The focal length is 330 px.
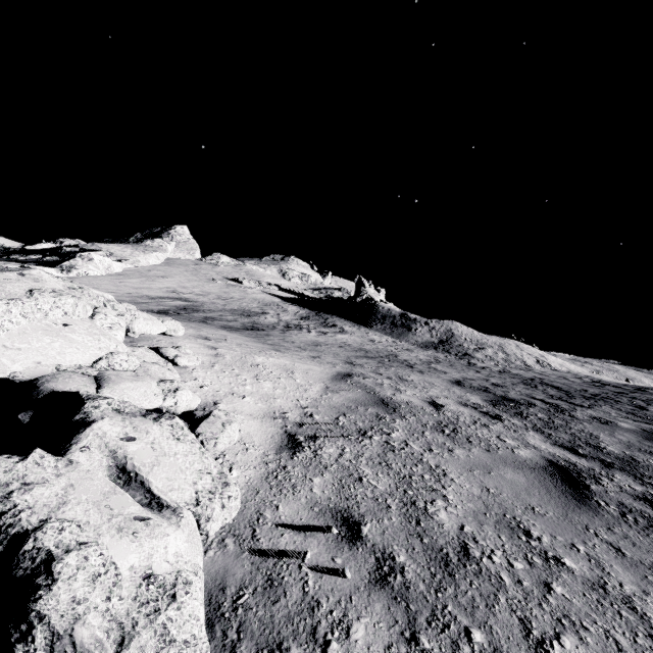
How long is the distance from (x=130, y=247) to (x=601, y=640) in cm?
4410

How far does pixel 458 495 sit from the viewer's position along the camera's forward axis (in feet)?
9.91

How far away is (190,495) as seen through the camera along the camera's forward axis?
2.00 m

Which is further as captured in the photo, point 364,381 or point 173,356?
point 364,381

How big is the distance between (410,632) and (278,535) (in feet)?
3.15

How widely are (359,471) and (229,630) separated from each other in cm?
180

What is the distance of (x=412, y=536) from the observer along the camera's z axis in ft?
7.90

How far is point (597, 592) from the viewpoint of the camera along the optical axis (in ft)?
6.93

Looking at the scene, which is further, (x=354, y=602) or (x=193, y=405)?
(x=193, y=405)

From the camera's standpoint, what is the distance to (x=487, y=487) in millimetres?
3227

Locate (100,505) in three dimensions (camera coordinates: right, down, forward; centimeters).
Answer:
(-113, 90, 163)

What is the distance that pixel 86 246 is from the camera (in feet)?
114

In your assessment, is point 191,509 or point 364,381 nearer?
point 191,509

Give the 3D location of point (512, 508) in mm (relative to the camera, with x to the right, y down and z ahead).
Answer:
(1665, 1629, 2920)

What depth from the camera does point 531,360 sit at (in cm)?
2400

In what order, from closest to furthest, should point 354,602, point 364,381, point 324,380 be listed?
1. point 354,602
2. point 324,380
3. point 364,381

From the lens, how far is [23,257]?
101 feet

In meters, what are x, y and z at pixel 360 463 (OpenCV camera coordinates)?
(0.35, 1.41, 3.36)

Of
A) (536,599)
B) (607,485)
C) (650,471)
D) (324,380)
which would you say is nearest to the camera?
(536,599)

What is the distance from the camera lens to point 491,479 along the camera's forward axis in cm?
340

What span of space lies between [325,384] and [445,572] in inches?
161

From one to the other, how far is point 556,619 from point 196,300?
2626 cm

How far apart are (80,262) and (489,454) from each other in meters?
30.6
